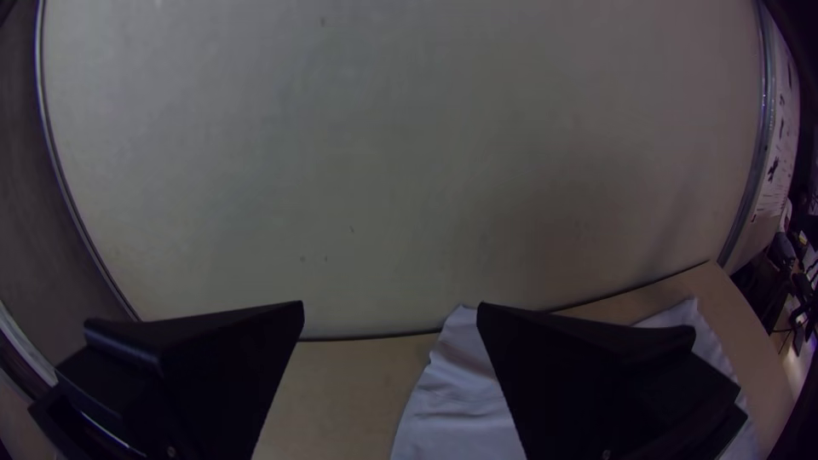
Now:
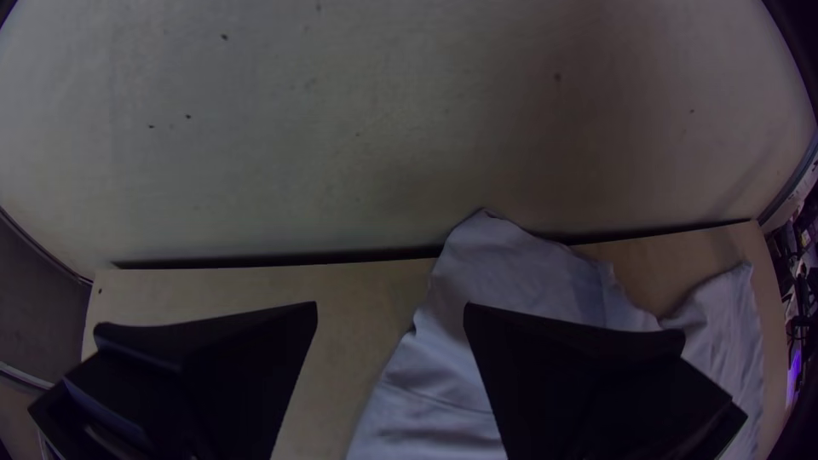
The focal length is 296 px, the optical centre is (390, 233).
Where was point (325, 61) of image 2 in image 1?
[392, 242]
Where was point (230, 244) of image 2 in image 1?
[322, 326]
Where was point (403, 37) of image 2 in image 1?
[420, 233]
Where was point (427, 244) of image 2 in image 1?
[432, 328]
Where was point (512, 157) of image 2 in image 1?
[470, 275]
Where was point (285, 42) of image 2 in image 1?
[377, 234]
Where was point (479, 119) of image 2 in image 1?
[452, 260]
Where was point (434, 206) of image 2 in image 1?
[436, 303]
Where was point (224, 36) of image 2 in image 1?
[352, 228]
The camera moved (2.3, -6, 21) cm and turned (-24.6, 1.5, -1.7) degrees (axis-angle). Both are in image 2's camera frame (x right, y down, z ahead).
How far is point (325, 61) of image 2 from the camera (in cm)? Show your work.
Same point in image 1: (392, 242)
Lens distortion: too large to triangulate
Depth by eye ~ 11.3 cm
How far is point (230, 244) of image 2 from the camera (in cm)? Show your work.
Same point in image 1: (322, 326)
Lens distortion: too large to triangulate
Depth by eye ~ 23.0 cm
